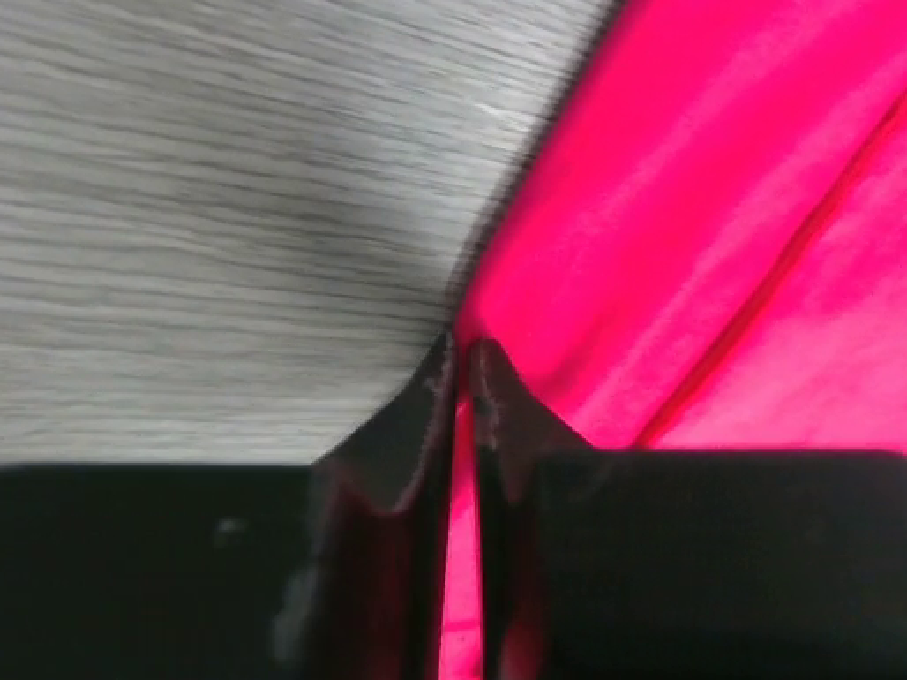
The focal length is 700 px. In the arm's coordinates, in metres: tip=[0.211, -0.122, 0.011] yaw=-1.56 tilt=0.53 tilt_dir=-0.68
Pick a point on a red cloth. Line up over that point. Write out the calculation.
Red cloth: pixel (772, 234)
Going straight down, the gripper lands at: (464, 347)
Offset right in the picture ~ 0.074 m
Offset up in the picture ~ 0.017 m
Picture right, in the arm's axes = (cos(yaw), sin(yaw)) = (cos(-1.56), sin(-1.56)) = (0.011, -1.000)
Picture up, in the arm's axes = (-sin(yaw), cos(yaw)) = (1.000, 0.011)
Move = offset right * picture right + offset up * picture up = 0.074 * (0.011, -1.000) + 0.017 * (1.000, 0.011) = (0.018, -0.074) m
Target = tip + move = (0.211, -0.122) + (0.018, -0.074) = (0.229, -0.196) m
Distance to move = sqrt(0.018**2 + (-0.074)**2) = 0.076 m
Lined up before moving (within 0.02 m)? 0.076 >= 0.02, so no
